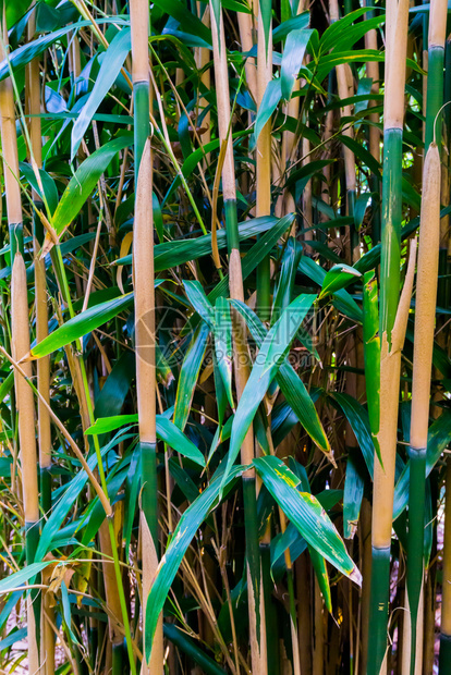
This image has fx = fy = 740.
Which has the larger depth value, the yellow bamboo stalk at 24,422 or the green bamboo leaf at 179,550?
The yellow bamboo stalk

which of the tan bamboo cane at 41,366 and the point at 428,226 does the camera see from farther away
The tan bamboo cane at 41,366

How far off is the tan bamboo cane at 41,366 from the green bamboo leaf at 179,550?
39.6 centimeters

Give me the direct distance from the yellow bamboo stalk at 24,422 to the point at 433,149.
66.3 centimeters

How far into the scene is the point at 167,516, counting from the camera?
121.5 centimeters

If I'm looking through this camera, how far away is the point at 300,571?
122.5 centimeters

